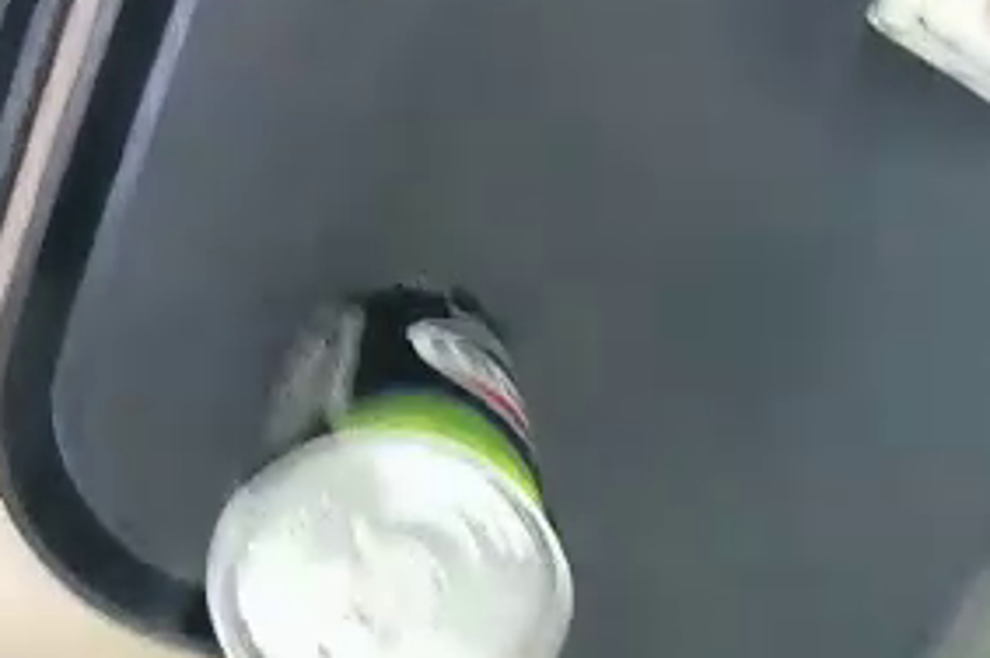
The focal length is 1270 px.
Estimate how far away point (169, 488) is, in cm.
30.0
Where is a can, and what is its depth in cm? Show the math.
Pixel: (386, 579)
Edges: (206, 576), (541, 487)
Span in pixels = √((541 − 206)² + (576 − 487)²) = 347 px
True span ≈ 4.9 cm
Distance = focal length × true span ÷ span in pixels = 1270 × 4.9 ÷ 347 = 17.9 cm
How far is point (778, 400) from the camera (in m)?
0.29
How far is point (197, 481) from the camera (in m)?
0.30
